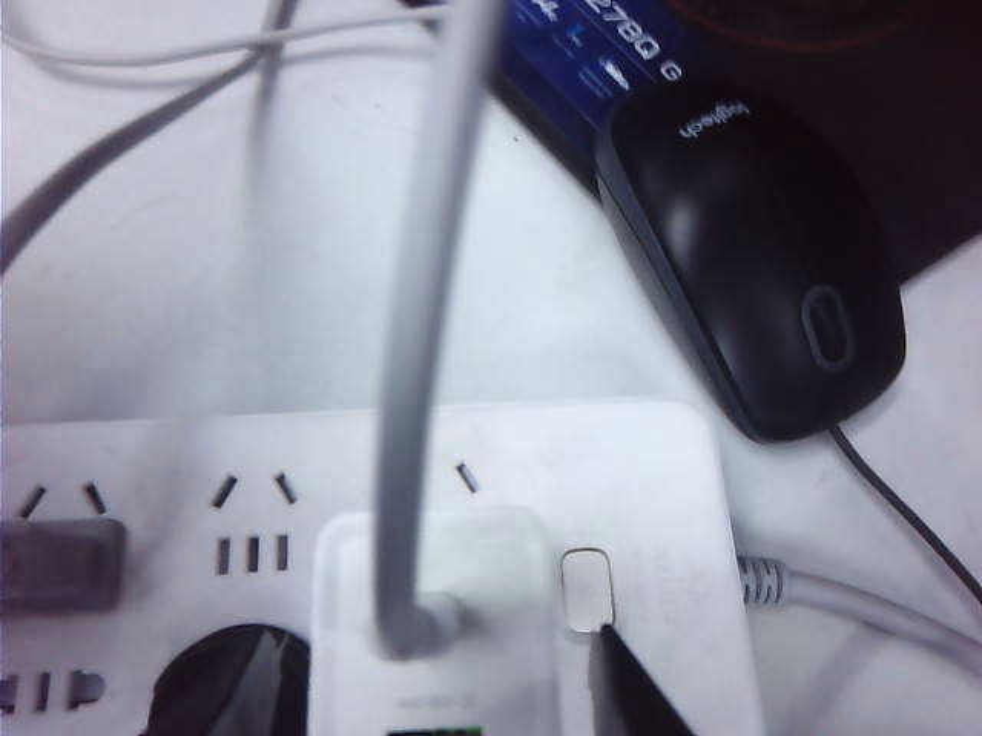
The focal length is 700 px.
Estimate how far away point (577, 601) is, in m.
0.159
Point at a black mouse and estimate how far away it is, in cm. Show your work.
Position in the image: (741, 215)
Opposite edges: (665, 85), (854, 409)
Span in the image = sqrt((854 - 665)^2 + (409 - 85)^2) = 375 px
Physical span ≈ 10.4 cm
Distance = focal length * physical span / span in the image = 700 * 10.4 / 375 = 19.4 cm
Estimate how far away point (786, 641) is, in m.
0.190
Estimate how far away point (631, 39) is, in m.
0.236
